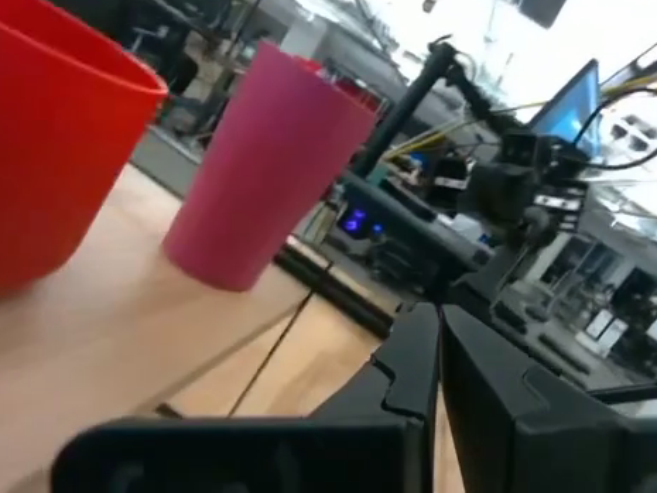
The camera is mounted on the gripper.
gripper aperture needed for the tumbler at pixel 266,164?
A: 44.4 centimetres B: 12.7 centimetres C: 23.7 centimetres D: 6.8 centimetres
D
